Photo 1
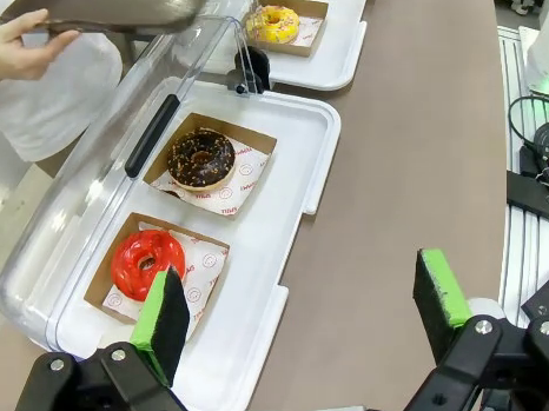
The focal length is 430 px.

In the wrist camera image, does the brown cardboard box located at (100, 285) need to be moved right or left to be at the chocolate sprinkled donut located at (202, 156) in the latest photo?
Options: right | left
right
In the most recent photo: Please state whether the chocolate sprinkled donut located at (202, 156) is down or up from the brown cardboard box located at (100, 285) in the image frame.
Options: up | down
up
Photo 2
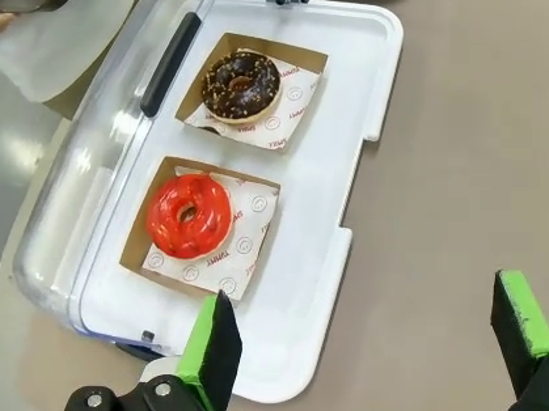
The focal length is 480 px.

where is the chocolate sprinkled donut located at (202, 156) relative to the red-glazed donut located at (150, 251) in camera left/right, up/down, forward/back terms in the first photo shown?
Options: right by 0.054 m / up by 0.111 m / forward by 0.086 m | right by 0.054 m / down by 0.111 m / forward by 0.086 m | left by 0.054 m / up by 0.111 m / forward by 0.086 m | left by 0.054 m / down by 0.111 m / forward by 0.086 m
right by 0.054 m / up by 0.111 m / forward by 0.086 m
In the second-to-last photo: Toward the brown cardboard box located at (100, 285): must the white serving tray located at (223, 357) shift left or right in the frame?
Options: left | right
left
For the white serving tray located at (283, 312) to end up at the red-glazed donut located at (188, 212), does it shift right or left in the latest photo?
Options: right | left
left
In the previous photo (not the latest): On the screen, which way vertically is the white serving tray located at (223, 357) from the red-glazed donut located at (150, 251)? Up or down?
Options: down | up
down
